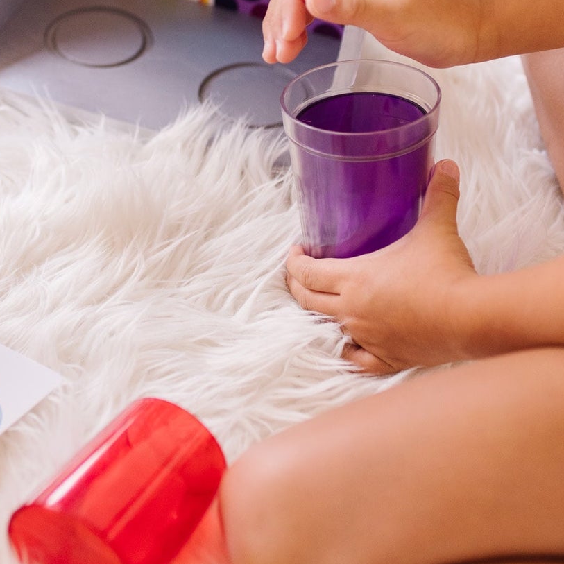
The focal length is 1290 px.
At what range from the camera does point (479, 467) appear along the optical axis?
26.1 inches

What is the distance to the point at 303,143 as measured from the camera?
0.81m

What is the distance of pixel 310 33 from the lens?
1156mm

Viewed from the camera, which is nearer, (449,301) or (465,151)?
(449,301)

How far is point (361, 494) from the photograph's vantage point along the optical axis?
2.19ft

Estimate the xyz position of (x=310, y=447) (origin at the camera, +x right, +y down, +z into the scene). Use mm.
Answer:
(15, 86, 691)

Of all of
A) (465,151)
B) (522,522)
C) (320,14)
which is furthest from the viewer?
(465,151)

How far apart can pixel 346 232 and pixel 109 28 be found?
1.28 ft

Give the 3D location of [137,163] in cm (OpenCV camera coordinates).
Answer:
(-11, -9, 98)

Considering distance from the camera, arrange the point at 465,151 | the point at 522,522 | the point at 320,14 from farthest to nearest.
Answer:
the point at 465,151 > the point at 320,14 > the point at 522,522

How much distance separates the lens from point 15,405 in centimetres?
80

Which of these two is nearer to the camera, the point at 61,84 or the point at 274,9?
the point at 274,9

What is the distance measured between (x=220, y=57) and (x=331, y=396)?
0.40 metres

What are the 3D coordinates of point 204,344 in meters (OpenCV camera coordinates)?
(-0.05, 0.04, 0.87)

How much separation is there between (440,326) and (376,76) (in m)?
0.19

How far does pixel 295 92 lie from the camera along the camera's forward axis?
83 cm

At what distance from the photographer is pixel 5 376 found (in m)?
0.82

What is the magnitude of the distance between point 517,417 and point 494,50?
0.30 m

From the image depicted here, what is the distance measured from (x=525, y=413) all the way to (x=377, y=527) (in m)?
0.09

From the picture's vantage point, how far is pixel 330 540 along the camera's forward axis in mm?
667

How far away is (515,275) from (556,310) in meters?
0.04

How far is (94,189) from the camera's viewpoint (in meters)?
0.93

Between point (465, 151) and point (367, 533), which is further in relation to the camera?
point (465, 151)
